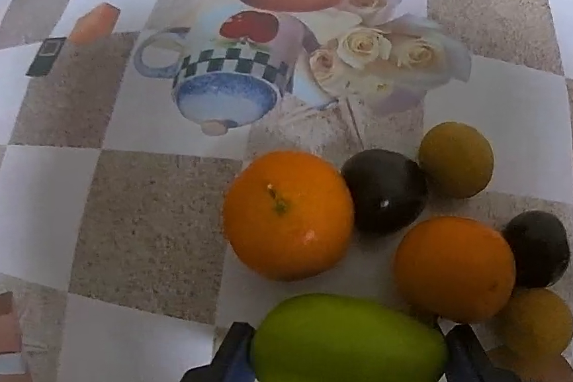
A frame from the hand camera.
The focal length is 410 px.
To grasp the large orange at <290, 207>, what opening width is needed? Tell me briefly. Around 1.5 in across.
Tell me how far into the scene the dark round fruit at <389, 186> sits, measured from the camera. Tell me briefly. About 4.9 in from the camera.
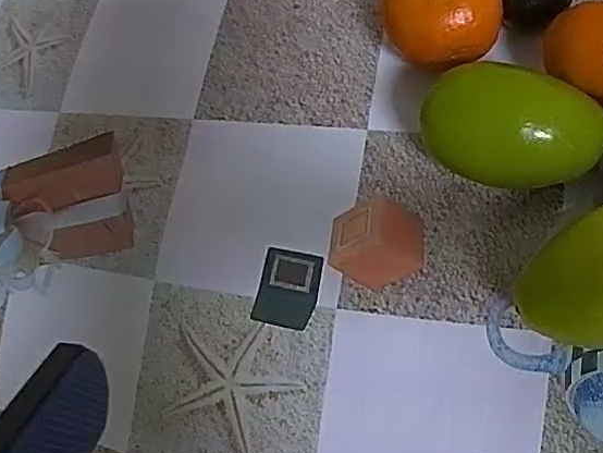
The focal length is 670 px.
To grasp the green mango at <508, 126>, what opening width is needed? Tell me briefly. Around 1.4 in across.
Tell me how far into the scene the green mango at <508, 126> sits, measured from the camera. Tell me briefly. About 7.2 in from the camera.
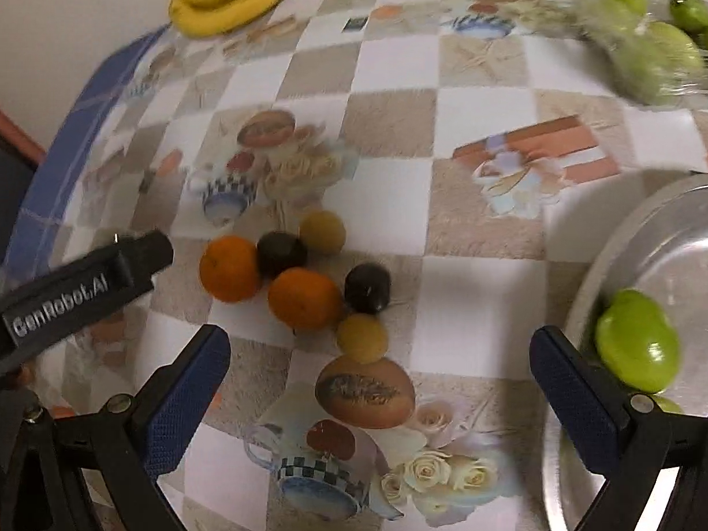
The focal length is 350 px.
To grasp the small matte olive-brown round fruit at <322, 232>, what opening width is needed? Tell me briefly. Around 1.0 in across.
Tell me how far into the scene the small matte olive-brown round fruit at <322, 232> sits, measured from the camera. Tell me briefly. About 7.4 in from the camera.
